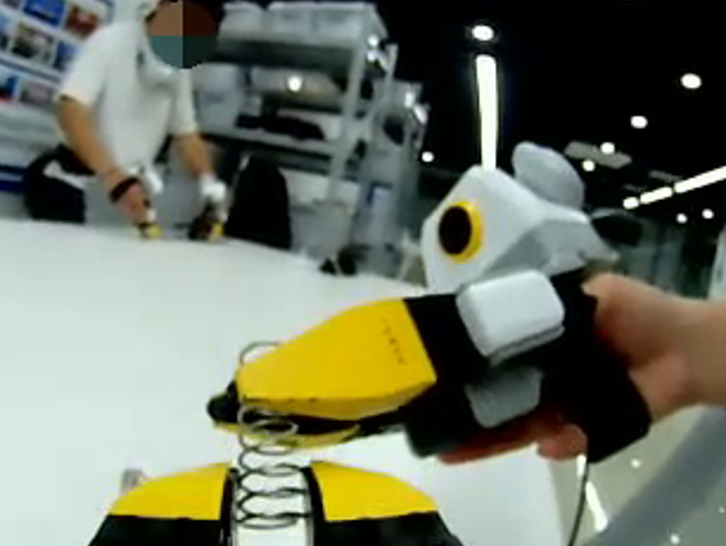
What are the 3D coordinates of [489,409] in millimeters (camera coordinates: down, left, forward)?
(41, -39, 144)

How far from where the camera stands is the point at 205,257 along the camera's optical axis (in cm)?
127.9

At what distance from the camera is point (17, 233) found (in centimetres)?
90.2

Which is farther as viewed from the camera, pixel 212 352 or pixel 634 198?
pixel 634 198

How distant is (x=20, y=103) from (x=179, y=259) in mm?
1672

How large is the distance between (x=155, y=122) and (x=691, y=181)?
6.07m

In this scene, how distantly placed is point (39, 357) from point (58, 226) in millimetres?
895

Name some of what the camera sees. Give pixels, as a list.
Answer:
- small steel spring [266,497]

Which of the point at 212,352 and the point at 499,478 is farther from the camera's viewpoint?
the point at 212,352

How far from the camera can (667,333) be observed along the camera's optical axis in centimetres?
19.9

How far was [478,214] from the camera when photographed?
0.22 m

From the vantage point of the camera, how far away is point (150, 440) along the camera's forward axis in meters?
0.33

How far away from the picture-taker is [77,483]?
0.25m

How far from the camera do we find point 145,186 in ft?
4.54

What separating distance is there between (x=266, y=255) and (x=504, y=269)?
1.50 m

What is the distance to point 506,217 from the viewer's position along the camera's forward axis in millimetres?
206

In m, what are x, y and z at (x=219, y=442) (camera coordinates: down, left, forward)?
(0.134, 0.107, 0.366)
